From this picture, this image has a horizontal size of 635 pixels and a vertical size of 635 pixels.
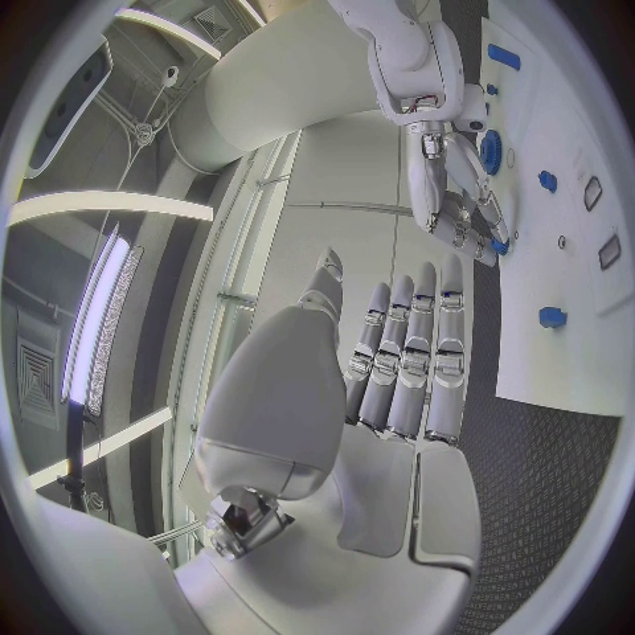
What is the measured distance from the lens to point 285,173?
182.7 cm

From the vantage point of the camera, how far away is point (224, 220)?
5.572ft

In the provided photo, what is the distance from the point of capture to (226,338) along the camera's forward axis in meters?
1.719

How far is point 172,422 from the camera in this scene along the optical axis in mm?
1402

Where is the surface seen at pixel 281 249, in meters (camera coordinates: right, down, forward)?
(-0.290, -0.419, 1.253)

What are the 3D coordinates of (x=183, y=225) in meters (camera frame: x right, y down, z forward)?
(-1.601, -0.890, 1.618)

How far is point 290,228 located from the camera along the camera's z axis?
1252 mm

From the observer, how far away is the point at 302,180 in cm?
128.9

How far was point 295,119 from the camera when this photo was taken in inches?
45.07

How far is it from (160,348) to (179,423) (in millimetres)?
689

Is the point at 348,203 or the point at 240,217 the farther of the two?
the point at 240,217

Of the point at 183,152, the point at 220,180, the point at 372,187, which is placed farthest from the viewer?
the point at 220,180

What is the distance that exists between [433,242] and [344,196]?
0.629 meters

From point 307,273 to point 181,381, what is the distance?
1.560 m

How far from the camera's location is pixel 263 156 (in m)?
1.971

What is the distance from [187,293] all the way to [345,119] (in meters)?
2.004

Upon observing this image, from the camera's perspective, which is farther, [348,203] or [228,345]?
[228,345]

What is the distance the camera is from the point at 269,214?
1813 mm

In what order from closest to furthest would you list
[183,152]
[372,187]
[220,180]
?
[372,187] < [183,152] < [220,180]

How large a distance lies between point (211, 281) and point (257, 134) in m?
1.254

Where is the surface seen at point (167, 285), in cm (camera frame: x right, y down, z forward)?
(-169.2, -31.6, 154.0)

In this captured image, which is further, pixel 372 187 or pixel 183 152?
pixel 183 152

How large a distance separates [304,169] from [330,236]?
63.4cm
